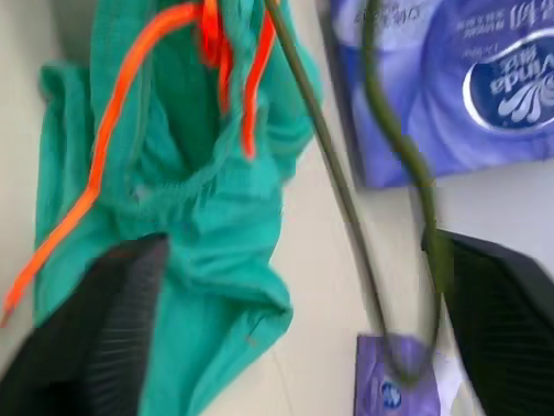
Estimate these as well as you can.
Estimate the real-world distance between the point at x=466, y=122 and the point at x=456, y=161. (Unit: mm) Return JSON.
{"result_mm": 43}

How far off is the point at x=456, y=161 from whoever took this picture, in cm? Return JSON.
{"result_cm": 48.9}

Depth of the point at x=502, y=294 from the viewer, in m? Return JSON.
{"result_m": 0.075}

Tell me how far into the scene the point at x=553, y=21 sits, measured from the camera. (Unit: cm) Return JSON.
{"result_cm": 47.1}

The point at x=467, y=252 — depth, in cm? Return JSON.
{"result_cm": 8.7}

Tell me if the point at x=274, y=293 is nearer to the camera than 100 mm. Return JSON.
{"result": false}

